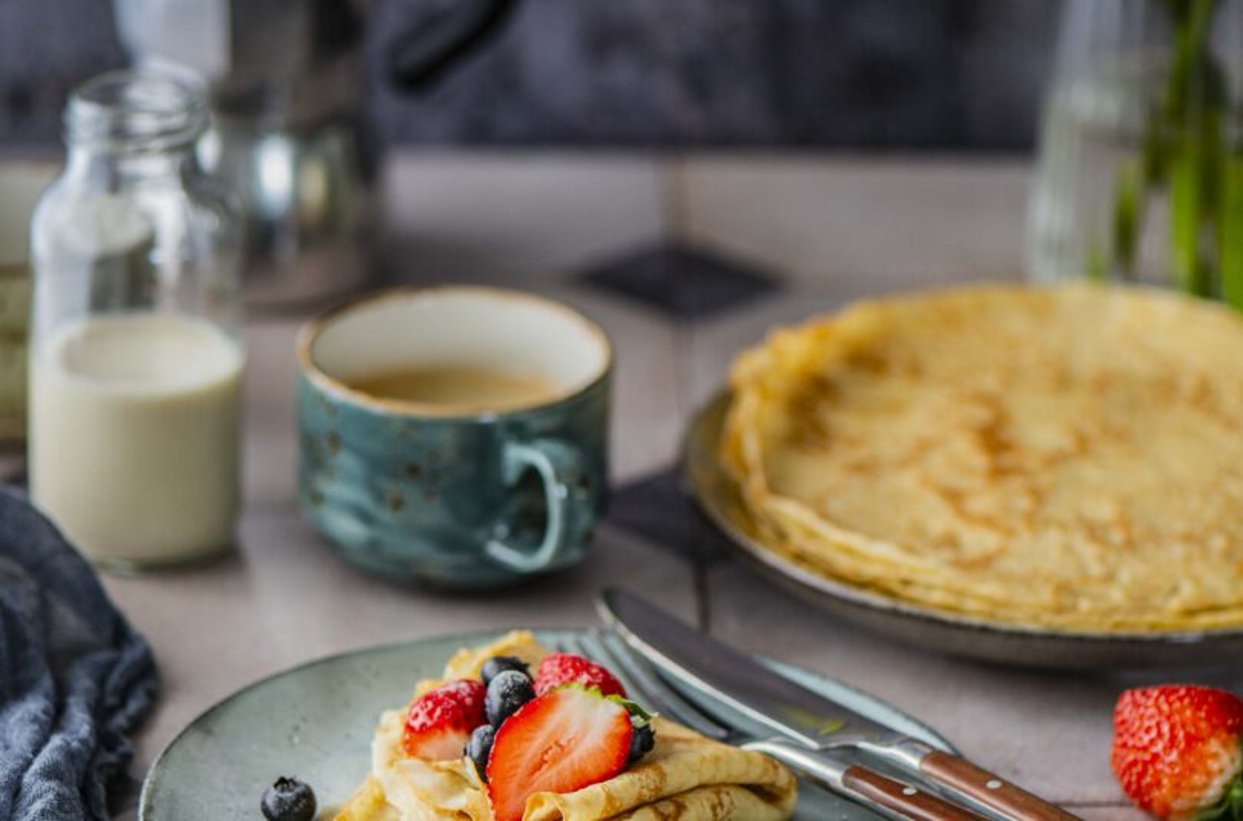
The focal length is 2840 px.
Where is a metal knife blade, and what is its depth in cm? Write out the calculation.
Pixel: (735, 677)
Opposite edges: (600, 606), (883, 741)
Apparent size = sqrt((883 - 600)**2 + (741 - 606)**2) = 314 px
Physical size ~ 7.9 cm
Depth = focal length * physical size / apparent size = 2840 * 7.9 / 314 = 71.5 cm
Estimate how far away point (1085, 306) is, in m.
0.911
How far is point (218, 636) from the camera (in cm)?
76.8
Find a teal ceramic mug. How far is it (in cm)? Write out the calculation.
Pixel: (454, 431)
Opposite edges: (298, 410), (605, 453)
Apparent size = sqrt((605 - 298)**2 + (453 - 410)**2) = 310 px
Physical size ~ 8.4 cm
Depth = focal length * physical size / apparent size = 2840 * 8.4 / 310 = 77.0 cm
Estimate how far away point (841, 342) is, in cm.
88.4
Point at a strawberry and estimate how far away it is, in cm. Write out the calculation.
Pixel: (574, 674)
Opposite edges: (536, 671), (625, 688)
Apparent size = sqrt((625 - 536)**2 + (688 - 671)**2) = 91 px
Physical size ~ 2.1 cm
Depth = focal length * physical size / apparent size = 2840 * 2.1 / 91 = 65.5 cm
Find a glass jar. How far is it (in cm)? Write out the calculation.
Pixel: (135, 329)
Opposite edges: (135, 75), (135, 568)
Apparent size = 568 - 75 = 493 px
Physical size ~ 13.7 cm
Depth = focal length * physical size / apparent size = 2840 * 13.7 / 493 = 78.9 cm
